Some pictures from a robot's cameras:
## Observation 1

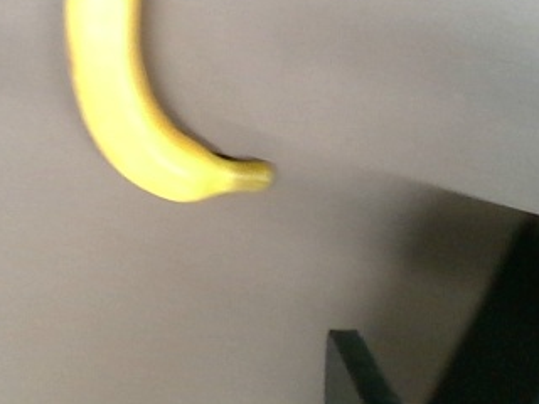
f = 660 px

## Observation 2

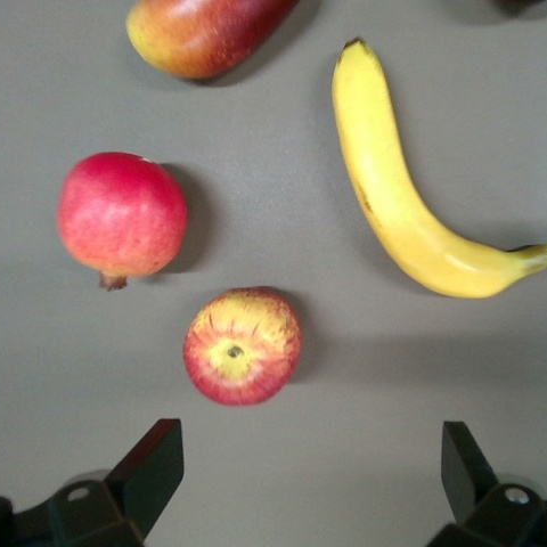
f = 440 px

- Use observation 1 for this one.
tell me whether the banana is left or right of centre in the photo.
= left
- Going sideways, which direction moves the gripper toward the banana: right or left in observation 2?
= right
